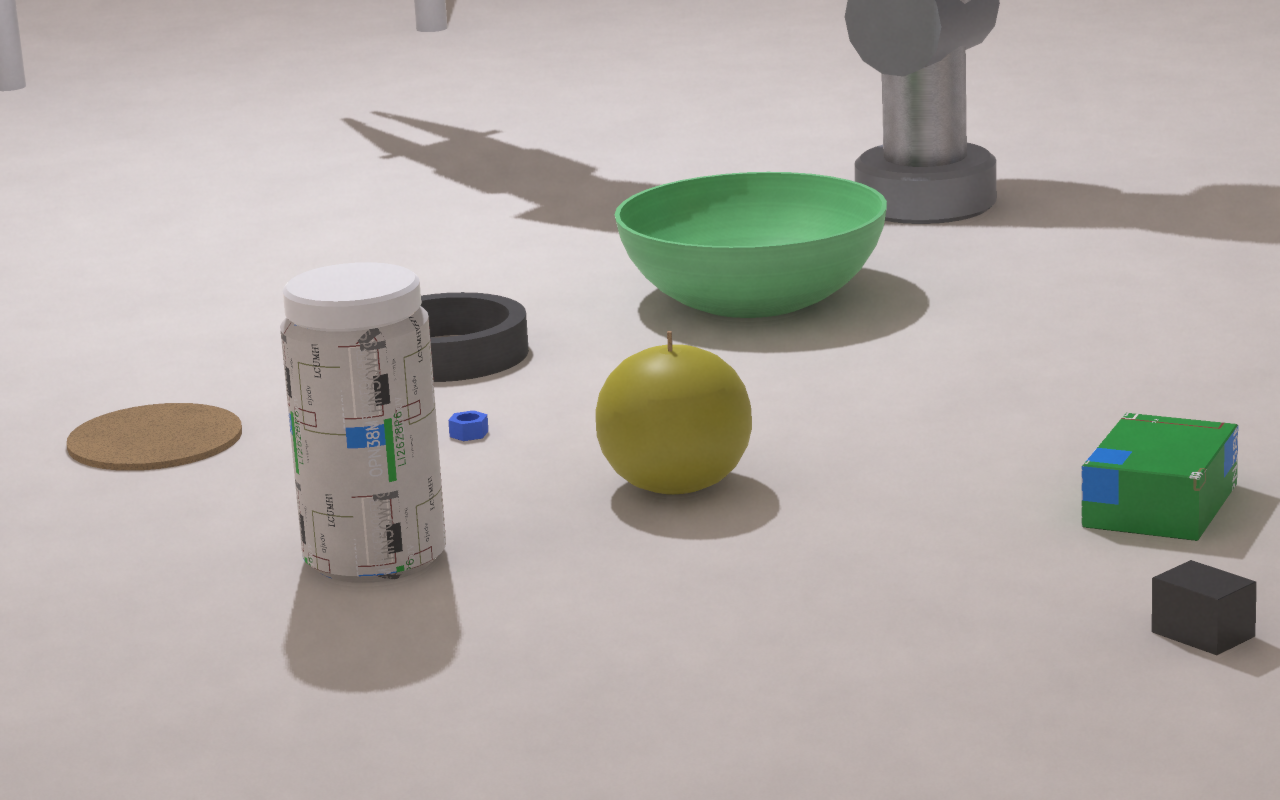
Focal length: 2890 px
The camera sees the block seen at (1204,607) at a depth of 1.27 meters.
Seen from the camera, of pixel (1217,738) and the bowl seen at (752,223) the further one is the bowl seen at (752,223).
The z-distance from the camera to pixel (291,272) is 1.90 meters.
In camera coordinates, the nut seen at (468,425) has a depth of 1.58 meters.
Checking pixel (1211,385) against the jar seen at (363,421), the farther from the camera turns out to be pixel (1211,385).
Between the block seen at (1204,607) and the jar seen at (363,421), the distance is 0.40 meters.
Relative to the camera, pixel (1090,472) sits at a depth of 1.41 meters.
